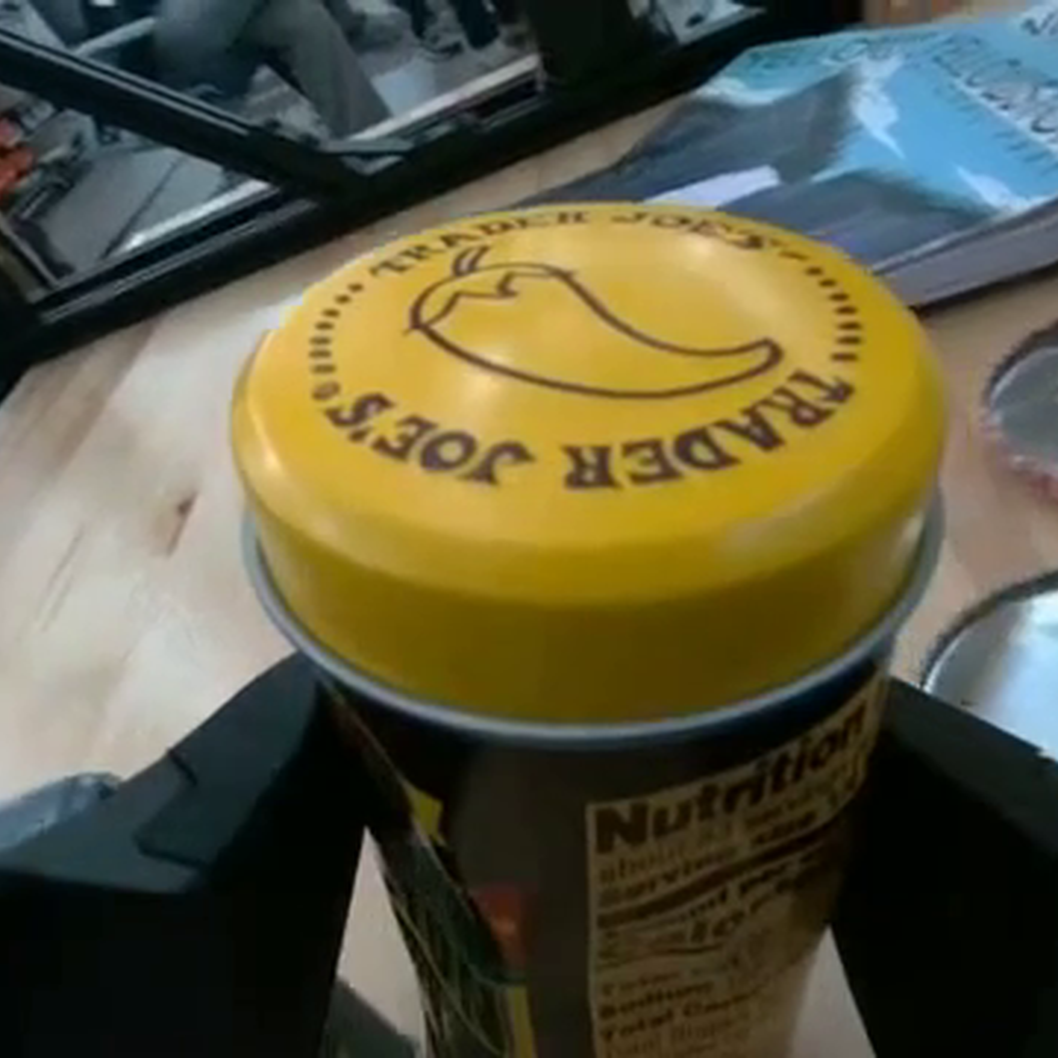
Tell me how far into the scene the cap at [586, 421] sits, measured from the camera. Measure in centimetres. Close to 5.4 cm.
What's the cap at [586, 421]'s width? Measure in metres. 0.041 m
